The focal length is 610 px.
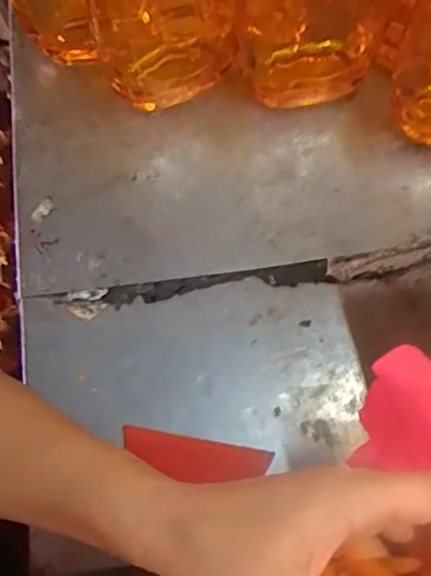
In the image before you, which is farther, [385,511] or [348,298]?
[348,298]

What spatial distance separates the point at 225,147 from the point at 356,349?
18.6 cm

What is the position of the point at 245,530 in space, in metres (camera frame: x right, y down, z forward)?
(0.011, 0.088, 0.218)

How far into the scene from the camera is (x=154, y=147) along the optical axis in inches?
18.59

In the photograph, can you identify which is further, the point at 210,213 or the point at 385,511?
the point at 210,213

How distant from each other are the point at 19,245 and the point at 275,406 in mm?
211

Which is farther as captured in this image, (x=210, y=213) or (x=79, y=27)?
(x=79, y=27)

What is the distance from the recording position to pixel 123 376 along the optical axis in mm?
392

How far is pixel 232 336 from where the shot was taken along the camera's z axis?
40.8cm

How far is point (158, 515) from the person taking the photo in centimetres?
23.3

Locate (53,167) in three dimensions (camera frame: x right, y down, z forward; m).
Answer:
(-0.122, -0.090, 0.463)

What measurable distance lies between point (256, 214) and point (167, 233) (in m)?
0.07

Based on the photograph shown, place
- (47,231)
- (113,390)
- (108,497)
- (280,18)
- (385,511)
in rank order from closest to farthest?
1. (385,511)
2. (108,497)
3. (113,390)
4. (47,231)
5. (280,18)

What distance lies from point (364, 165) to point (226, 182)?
110mm

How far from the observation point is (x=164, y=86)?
47.5cm

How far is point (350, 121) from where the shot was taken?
49.0cm

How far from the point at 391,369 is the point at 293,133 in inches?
10.04

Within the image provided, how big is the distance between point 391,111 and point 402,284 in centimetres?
15.0

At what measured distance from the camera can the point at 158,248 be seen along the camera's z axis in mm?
429

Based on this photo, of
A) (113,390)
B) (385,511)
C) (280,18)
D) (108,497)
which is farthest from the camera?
(280,18)

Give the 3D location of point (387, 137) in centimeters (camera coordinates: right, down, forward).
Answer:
(13.6, -11.9, 48.4)

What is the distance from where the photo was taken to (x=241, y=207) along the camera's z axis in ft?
1.47

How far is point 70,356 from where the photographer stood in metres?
0.40
